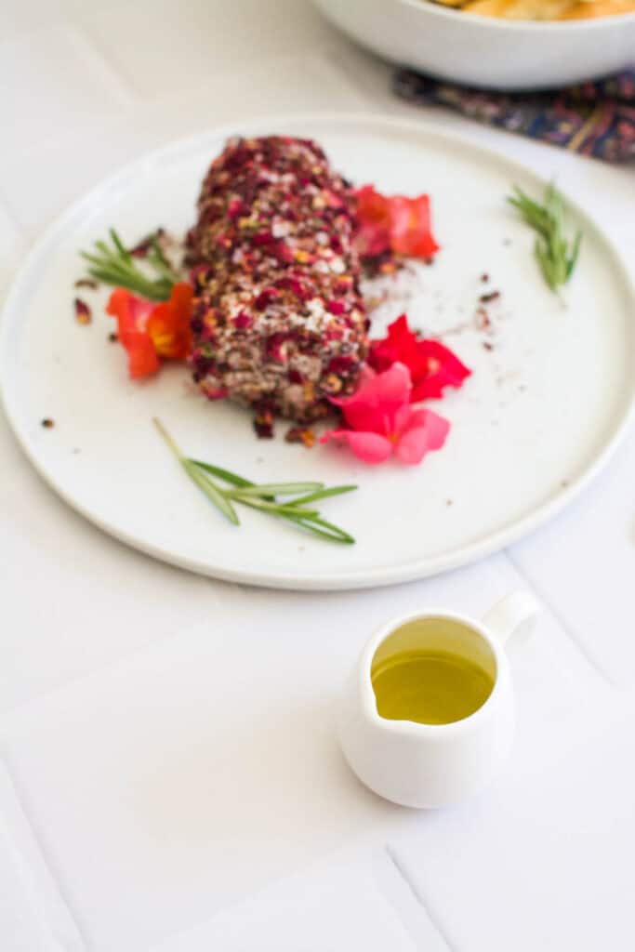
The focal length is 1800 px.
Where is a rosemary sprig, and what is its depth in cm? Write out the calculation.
Position in the image: (263, 495)
Endpoints: (152, 421), (354, 541)
Apparent span = √((354 - 152)² + (541 - 421)²) = 235 px
Physical span ≈ 7.6 cm
Depth = focal length × physical span / apparent span = 1800 × 7.6 / 235 = 58.2 cm
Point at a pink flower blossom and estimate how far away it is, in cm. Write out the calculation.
Position in the image: (388, 420)
Endpoints: (331, 398), (443, 442)
Apparent span = √((443 - 331)² + (442 - 398)²) = 120 px
Physical span ≈ 4.0 cm
Depth = focal length × physical span / apparent span = 1800 × 4.0 / 120 = 60.0 cm
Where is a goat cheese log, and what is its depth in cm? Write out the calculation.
Position in the image: (276, 282)
Endpoints: (271, 136), (271, 430)
Apparent span = 430 - 136 = 294 px
Physical span ≈ 9.8 cm
Depth = focal length × physical span / apparent span = 1800 × 9.8 / 294 = 60.0 cm
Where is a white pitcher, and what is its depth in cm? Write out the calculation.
Position in the image: (434, 746)
Endpoints: (383, 795), (518, 591)
Apparent span = √((518 - 383)² + (795 - 591)²) = 245 px
Physical span ≈ 6.8 cm
Depth = focal length × physical span / apparent span = 1800 × 6.8 / 245 = 50.0 cm
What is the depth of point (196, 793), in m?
0.521
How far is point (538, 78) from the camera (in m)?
0.707
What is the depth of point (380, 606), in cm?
56.5
